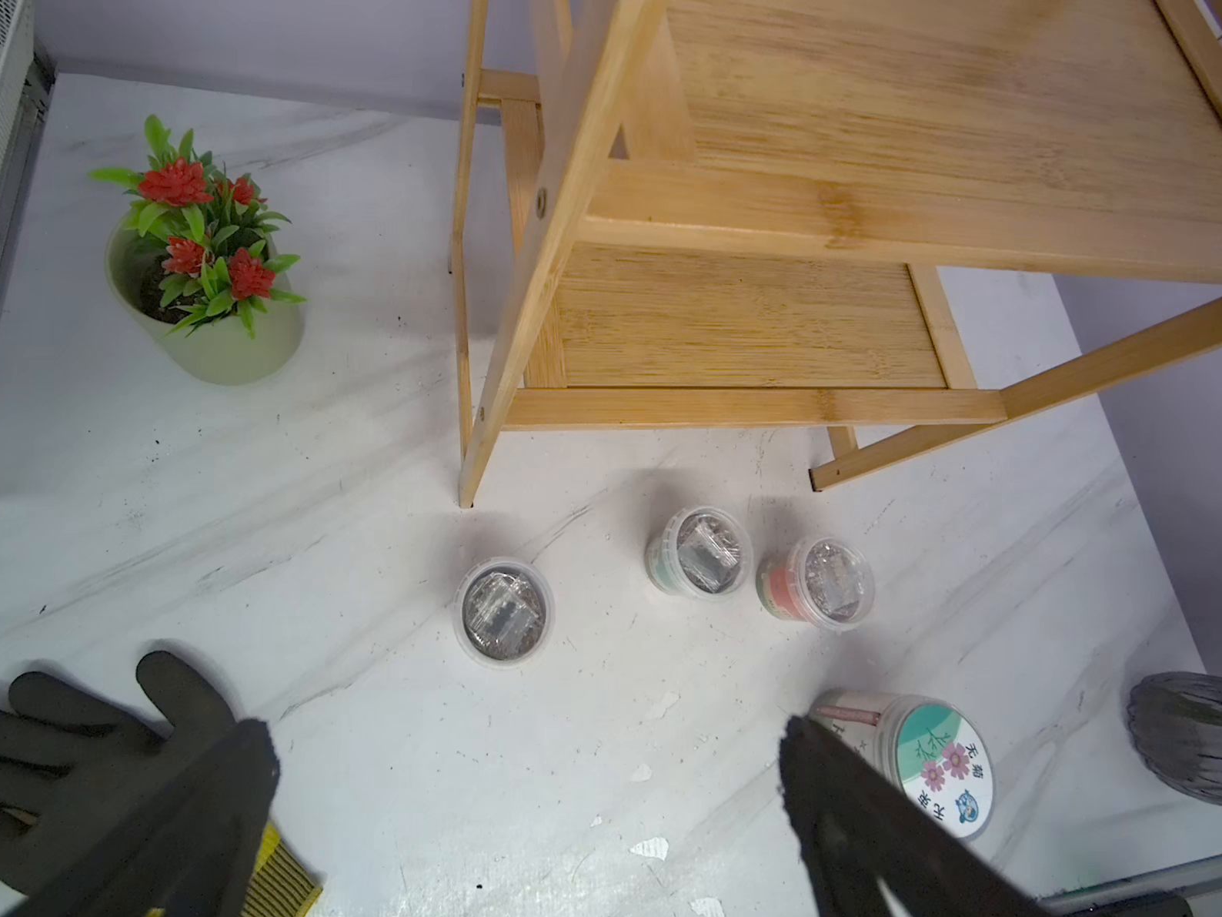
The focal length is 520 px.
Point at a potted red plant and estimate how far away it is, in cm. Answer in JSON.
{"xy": [195, 267], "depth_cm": 31.7}
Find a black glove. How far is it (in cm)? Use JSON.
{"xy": [71, 761], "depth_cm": 31.4}
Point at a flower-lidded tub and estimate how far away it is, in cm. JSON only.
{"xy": [913, 736], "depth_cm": 35.8}
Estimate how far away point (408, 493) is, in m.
0.422
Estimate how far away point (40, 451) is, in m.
0.378
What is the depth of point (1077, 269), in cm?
17.5
